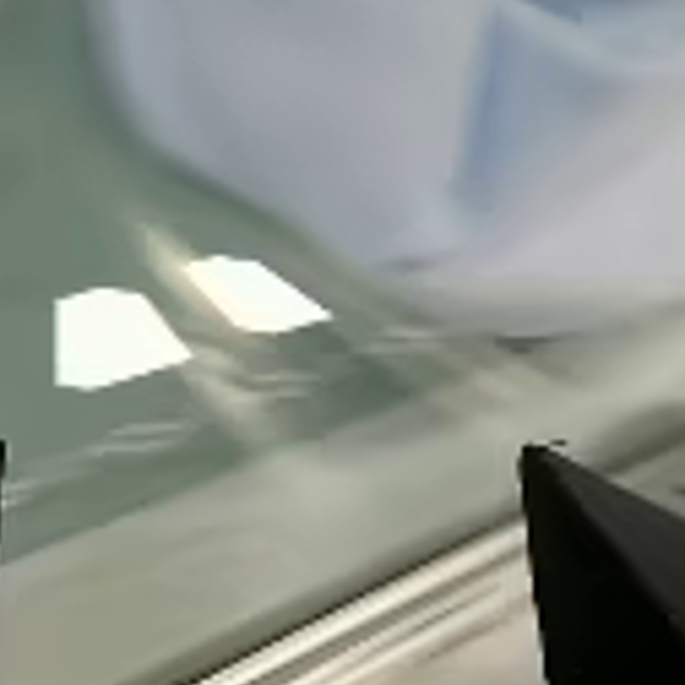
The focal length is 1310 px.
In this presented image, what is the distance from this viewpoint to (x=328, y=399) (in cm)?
31.7

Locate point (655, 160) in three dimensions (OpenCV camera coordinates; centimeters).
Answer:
(8.4, -4.9, 35.6)

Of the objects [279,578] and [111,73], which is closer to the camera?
[111,73]

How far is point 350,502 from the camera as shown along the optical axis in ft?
1.111

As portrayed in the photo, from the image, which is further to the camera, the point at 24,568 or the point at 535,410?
the point at 535,410

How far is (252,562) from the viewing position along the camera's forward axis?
0.325 metres

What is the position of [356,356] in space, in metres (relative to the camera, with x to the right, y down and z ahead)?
(0.003, 0.003, 0.317)

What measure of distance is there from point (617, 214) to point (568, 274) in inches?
0.85

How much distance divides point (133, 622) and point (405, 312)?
98 millimetres

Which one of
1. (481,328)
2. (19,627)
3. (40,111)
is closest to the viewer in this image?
(40,111)

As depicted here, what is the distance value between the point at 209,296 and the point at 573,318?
12.6cm

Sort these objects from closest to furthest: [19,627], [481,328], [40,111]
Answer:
1. [40,111]
2. [19,627]
3. [481,328]

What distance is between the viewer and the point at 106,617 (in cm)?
30.0

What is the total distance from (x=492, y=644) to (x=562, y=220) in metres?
0.143

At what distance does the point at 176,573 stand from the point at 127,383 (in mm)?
57

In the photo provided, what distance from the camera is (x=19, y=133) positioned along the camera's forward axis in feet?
0.776

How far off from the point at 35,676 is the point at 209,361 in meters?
0.081

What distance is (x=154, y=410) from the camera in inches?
11.19

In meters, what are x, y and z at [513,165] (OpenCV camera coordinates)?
(0.042, -0.044, 0.322)

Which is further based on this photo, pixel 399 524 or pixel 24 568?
pixel 399 524

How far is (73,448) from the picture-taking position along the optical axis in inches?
10.79

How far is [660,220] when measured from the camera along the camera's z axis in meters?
0.369

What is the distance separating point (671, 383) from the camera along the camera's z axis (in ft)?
1.349
